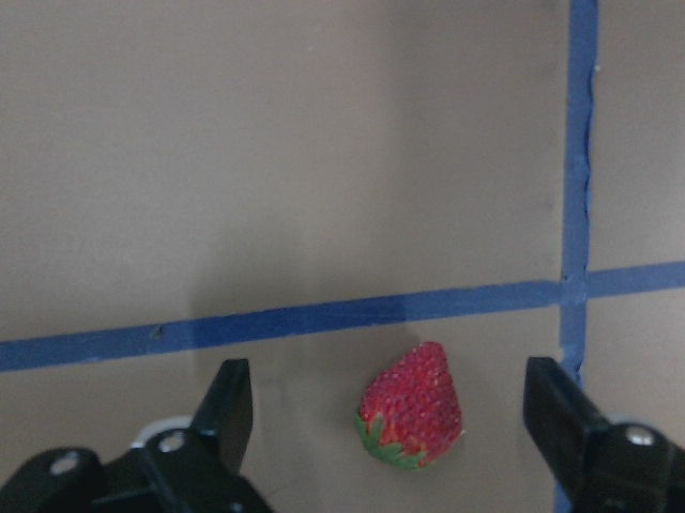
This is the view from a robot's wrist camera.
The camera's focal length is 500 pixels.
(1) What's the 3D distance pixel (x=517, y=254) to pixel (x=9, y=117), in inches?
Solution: ~6.2 inches
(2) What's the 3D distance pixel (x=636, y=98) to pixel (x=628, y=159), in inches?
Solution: ~0.8 inches
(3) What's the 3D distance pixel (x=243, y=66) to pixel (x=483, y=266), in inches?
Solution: ~3.8 inches
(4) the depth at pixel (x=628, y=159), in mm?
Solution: ~165 millimeters
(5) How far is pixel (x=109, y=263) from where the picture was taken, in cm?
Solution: ~14.8 centimeters
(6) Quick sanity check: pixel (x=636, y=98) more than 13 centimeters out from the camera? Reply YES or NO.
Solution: YES
